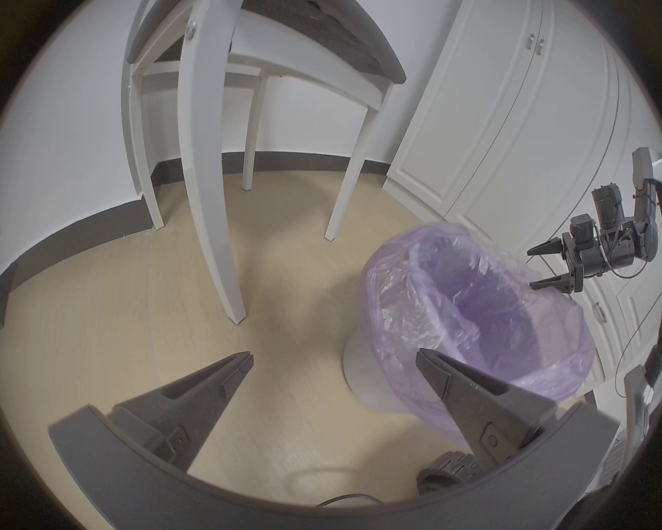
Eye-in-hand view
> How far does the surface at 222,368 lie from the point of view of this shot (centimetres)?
The surface at 222,368 sits about 6.8 centimetres away.
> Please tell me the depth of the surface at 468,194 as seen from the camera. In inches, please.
Estimated at 24.0 inches.
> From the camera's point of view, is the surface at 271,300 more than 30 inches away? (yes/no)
no
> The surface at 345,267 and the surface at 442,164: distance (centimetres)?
Best guess: 68.0 centimetres.
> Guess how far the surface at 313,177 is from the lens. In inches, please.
Around 31.7 inches.
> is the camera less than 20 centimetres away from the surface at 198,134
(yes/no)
yes
